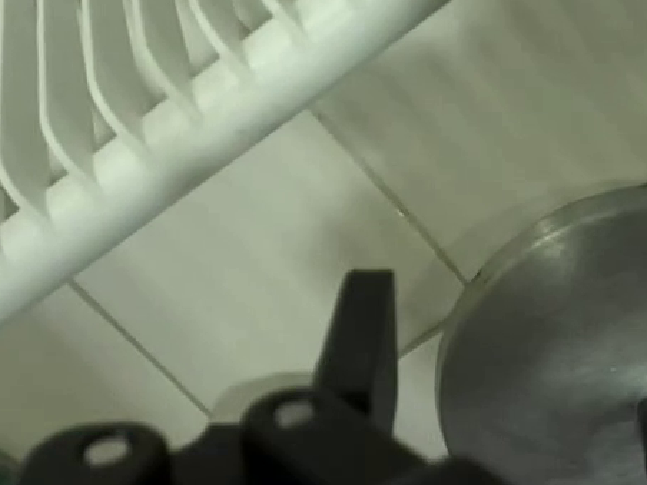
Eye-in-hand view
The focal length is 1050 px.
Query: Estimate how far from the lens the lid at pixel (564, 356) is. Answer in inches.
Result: 13.9 inches.
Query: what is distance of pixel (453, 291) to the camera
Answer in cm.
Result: 37.6 centimeters.
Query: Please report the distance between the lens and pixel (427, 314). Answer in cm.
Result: 38.2 centimeters.
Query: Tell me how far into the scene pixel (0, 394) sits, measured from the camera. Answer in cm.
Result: 42.2 centimeters.
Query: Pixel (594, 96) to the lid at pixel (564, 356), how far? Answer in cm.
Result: 8.9 centimeters.
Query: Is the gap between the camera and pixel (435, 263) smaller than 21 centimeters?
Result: No.
